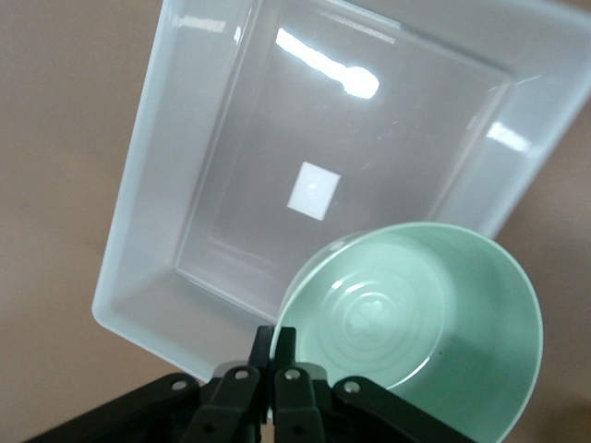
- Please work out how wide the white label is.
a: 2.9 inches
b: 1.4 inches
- b: 1.4 inches
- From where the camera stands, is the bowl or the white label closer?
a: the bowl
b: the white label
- a: the bowl
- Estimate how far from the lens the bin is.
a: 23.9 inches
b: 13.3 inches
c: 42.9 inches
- b: 13.3 inches
